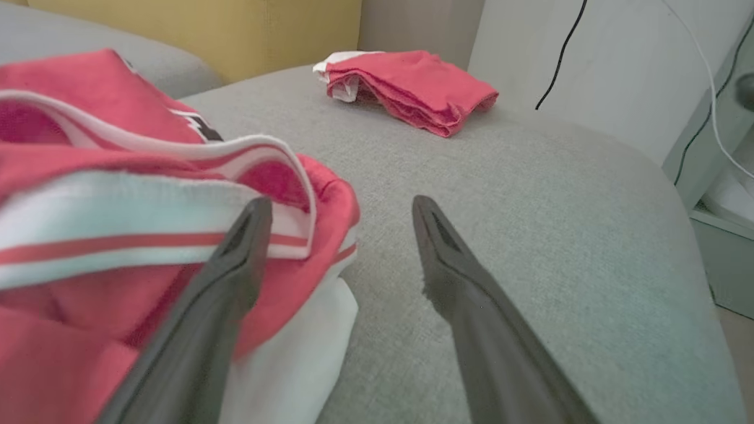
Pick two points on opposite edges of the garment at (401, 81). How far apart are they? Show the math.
True size: about 15.1 cm
Edge pixels: (329, 56), (475, 108)
Size in pixels = sqrt((475 - 329)^2 + (108 - 56)^2) = 155 px
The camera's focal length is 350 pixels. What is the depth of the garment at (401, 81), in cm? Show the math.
Distance from the camera = focal length * true size / size in pixels = 350 * 15.1 / 155 = 34.1 cm
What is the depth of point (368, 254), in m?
0.175
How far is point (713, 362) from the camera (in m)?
0.159
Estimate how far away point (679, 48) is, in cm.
68.7
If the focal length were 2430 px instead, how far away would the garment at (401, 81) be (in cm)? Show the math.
Distance from the camera = focal length * true size / size in pixels = 2430 * 15.1 / 155 = 236.7 cm
